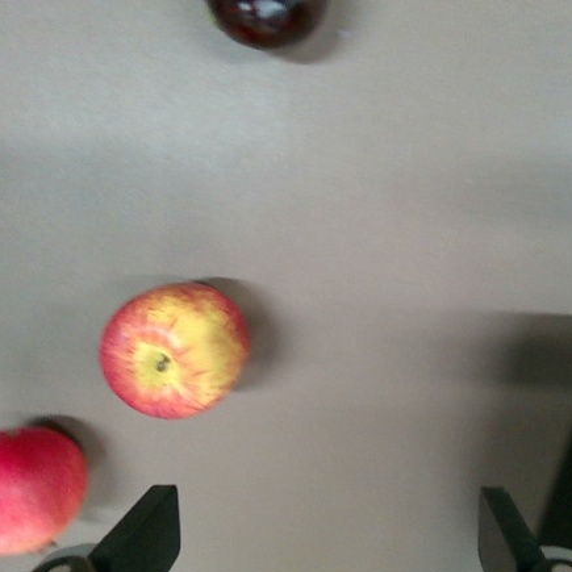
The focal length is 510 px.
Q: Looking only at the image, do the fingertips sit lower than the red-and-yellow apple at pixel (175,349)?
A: yes
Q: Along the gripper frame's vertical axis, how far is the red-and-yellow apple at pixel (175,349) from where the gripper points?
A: up by 1.6 inches
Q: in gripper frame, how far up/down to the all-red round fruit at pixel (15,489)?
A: down by 1.9 inches
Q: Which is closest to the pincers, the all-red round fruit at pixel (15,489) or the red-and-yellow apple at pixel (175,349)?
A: the red-and-yellow apple
